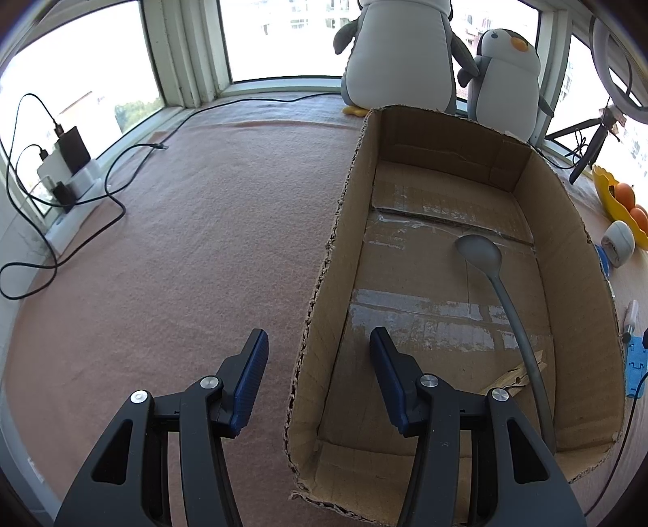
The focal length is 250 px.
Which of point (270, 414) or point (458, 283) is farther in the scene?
point (458, 283)

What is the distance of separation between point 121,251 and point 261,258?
0.147 m

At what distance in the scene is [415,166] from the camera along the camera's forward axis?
21.8cm

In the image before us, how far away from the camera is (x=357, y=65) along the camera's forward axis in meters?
0.262

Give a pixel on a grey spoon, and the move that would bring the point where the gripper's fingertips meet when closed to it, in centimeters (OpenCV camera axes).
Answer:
(498, 279), offset (12.3, -2.8, 0.9)

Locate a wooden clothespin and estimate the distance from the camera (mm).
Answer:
(514, 377), 103 mm

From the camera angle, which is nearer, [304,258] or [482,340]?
[482,340]

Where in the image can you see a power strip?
(82, 181)

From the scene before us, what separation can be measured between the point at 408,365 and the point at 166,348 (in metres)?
0.139

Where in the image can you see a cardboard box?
(567, 226)

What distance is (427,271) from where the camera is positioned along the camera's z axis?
150mm

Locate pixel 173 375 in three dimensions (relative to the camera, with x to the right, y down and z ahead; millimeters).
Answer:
(-87, 64, 121)

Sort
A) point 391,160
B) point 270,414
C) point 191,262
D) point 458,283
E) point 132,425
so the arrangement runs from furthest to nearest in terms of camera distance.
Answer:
1. point 391,160
2. point 191,262
3. point 458,283
4. point 270,414
5. point 132,425

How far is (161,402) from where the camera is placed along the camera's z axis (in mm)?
66

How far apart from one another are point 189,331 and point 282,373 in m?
0.066

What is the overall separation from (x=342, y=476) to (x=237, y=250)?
157 millimetres

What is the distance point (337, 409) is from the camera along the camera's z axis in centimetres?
10.8

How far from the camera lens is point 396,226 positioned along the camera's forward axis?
173 mm

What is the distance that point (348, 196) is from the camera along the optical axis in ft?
0.369

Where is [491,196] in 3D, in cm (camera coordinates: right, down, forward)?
(16.8, -7.1, 19.3)

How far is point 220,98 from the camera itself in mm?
425
